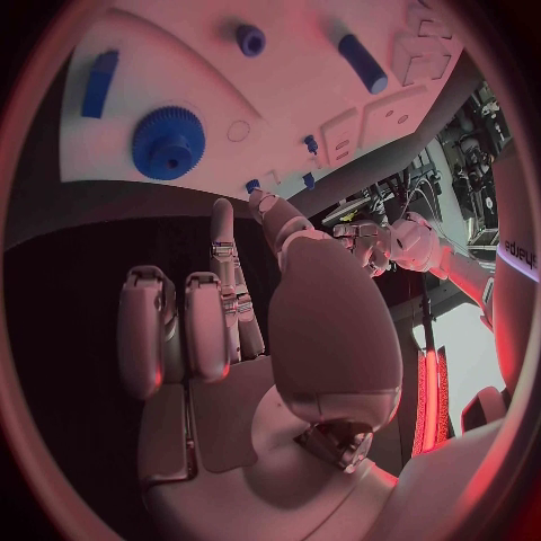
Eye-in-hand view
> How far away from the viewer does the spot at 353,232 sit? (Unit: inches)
Looks like 11.8 in.
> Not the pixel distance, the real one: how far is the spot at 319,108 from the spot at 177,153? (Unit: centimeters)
Just about 15.0 cm.
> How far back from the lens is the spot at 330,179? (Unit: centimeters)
35.8 cm.
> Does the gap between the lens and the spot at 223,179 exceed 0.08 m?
Yes
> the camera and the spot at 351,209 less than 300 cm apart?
Yes
